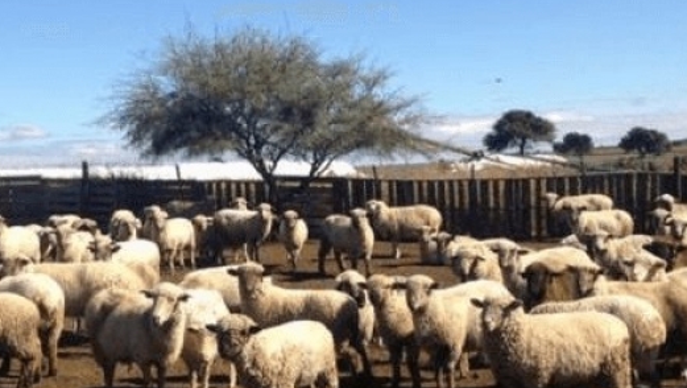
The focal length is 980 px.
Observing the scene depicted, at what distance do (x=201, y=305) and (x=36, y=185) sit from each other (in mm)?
26156

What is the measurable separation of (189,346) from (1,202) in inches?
1064

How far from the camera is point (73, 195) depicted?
1387 inches

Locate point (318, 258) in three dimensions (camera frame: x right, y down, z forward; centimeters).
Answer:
(-65, 164, 2497)

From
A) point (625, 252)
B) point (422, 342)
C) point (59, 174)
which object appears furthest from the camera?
point (59, 174)

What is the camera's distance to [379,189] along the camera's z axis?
31126mm

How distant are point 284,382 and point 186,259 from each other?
17614 mm

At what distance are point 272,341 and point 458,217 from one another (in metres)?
21.0

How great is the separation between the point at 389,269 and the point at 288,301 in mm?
11213

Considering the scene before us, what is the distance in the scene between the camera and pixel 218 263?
1008 inches

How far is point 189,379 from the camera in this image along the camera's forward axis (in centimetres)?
1263

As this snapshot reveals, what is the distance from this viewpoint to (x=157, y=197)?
33.3m

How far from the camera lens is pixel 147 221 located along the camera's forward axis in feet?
80.9

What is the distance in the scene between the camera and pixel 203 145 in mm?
36151

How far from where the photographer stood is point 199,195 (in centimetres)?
3259

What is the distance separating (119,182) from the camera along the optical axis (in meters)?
34.3

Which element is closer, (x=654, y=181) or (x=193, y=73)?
(x=654, y=181)

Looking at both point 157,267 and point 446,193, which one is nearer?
point 157,267

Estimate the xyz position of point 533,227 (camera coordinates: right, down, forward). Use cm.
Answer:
(564, 100, 2936)

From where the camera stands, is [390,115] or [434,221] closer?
[434,221]

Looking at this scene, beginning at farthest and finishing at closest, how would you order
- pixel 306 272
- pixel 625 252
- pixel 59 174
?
pixel 59 174
pixel 306 272
pixel 625 252

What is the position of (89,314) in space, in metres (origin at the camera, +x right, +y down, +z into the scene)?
(-3.14, 1.49, 11.89)

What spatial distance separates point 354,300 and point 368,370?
0.88 m
